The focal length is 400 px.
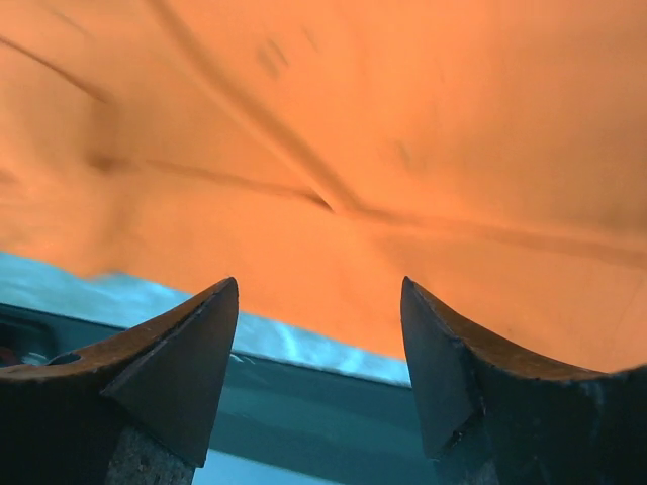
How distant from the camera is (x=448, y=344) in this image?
3.48 inches

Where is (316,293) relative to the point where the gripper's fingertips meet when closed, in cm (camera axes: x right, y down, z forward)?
(-0.5, 1.9, 13.2)

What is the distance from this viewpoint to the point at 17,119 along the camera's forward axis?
308mm

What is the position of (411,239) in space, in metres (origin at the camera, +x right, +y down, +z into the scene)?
(0.050, 0.000, 0.245)

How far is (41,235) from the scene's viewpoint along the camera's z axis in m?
0.35

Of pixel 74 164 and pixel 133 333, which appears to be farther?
pixel 74 164

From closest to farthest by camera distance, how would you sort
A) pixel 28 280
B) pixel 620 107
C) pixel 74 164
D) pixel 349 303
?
pixel 620 107
pixel 349 303
pixel 74 164
pixel 28 280

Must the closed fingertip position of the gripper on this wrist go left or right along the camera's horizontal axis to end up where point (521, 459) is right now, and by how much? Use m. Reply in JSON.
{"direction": "right", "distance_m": 0.034}

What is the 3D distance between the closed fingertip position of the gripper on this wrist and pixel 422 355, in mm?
49

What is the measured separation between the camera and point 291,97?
23.5cm

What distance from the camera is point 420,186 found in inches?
9.11

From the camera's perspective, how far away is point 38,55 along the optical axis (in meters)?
0.28

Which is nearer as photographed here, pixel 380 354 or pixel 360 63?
pixel 360 63

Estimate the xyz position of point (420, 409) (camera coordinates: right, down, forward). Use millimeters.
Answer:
(26, 50, 117)

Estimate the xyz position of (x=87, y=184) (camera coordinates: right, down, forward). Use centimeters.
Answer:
(-19.2, -4.4, 31.0)

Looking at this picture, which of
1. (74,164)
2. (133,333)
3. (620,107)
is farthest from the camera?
(74,164)

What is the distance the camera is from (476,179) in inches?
8.68

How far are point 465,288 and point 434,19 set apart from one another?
0.499 feet

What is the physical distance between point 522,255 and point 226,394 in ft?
0.88

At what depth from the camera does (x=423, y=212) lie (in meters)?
0.24

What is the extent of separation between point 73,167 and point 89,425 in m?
0.31

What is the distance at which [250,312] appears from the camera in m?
0.31

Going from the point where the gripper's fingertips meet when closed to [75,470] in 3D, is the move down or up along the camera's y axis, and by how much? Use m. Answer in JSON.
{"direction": "down", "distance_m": 0.018}

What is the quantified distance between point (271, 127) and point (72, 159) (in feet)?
0.57

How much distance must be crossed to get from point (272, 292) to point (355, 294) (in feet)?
0.21

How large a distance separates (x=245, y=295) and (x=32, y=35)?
0.772 feet

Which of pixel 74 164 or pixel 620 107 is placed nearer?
pixel 620 107
